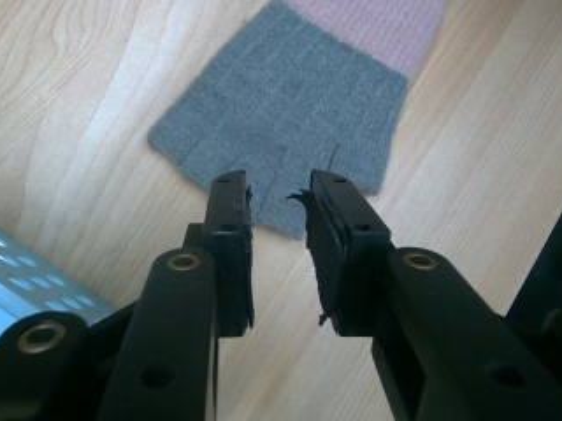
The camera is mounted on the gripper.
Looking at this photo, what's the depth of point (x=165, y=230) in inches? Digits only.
7.4

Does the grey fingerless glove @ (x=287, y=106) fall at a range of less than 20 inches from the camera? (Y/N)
Y

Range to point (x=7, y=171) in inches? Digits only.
7.0

